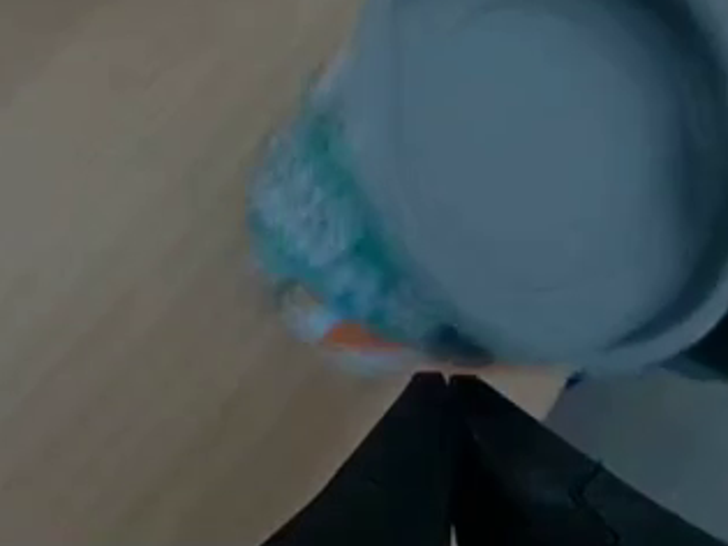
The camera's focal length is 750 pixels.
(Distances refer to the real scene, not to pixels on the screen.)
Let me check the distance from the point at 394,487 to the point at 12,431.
0.094 metres.
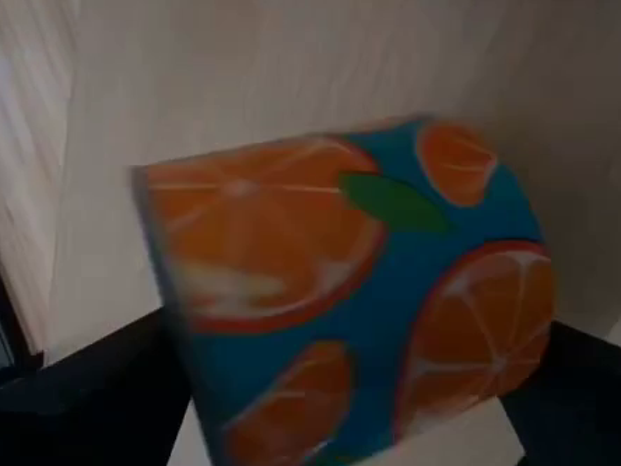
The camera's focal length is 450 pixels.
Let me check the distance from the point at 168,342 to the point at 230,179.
0.032 metres.
